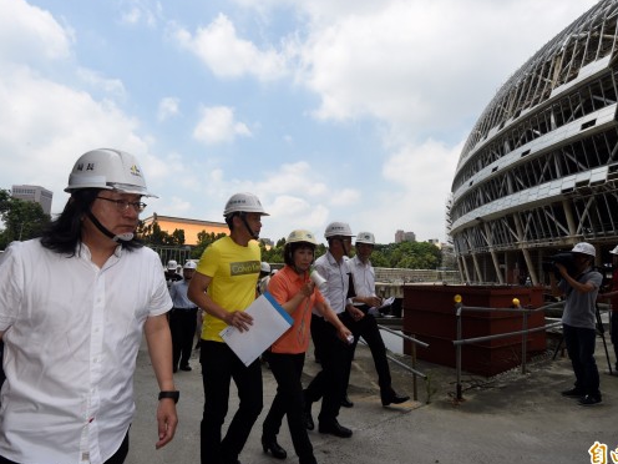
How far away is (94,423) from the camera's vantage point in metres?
1.64

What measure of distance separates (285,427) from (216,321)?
1.97m

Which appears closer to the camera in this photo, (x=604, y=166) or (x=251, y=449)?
(x=251, y=449)

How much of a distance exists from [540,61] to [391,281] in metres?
28.4

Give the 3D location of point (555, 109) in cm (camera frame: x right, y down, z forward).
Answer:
(2024, -1008, 3125)

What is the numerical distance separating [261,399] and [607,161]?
113ft

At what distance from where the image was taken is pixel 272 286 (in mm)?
3421

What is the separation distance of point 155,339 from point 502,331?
6284 mm

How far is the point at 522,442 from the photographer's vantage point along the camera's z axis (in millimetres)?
3804

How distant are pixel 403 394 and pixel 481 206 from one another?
43.1m

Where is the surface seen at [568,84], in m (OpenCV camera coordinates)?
(19.91, -11.30, 29.07)

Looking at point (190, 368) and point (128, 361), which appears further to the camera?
point (190, 368)

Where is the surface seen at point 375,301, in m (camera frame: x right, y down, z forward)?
(0.79, 0.81, 4.57)

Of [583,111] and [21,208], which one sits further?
[21,208]

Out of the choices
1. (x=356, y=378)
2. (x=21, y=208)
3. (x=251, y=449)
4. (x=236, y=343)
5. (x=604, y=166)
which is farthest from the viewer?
(x=21, y=208)

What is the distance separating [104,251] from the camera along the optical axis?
192 centimetres

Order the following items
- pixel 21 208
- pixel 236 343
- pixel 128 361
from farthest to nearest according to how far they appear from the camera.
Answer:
pixel 21 208 → pixel 236 343 → pixel 128 361

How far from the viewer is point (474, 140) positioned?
51.0 m

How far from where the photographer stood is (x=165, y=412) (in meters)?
1.90

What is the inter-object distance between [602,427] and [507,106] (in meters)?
44.1

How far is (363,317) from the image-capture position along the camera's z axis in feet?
15.5

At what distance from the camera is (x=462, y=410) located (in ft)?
15.2

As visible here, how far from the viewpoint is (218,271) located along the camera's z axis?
315 cm
